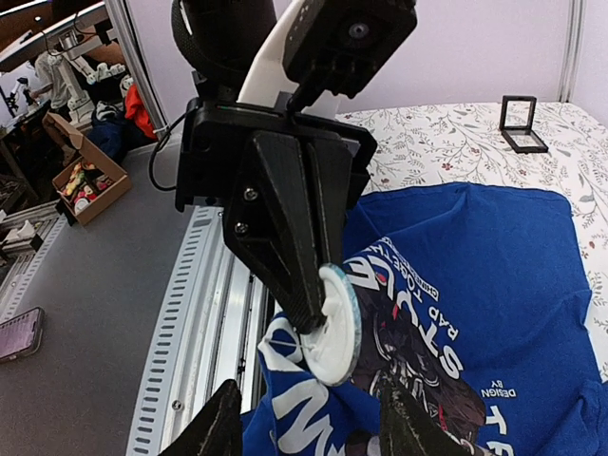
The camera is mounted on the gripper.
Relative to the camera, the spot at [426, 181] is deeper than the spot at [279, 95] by 295 mm.
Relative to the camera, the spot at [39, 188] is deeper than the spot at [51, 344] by 2246 mm.
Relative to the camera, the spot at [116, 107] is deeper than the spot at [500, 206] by 316 mm.
